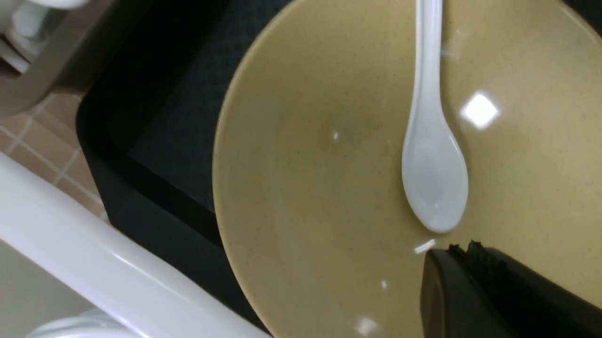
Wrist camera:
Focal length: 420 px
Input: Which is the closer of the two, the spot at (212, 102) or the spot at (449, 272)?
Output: the spot at (449, 272)
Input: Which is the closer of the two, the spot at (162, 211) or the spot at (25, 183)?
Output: the spot at (25, 183)
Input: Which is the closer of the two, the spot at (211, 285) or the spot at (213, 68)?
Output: the spot at (211, 285)
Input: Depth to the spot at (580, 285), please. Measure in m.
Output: 0.241 m
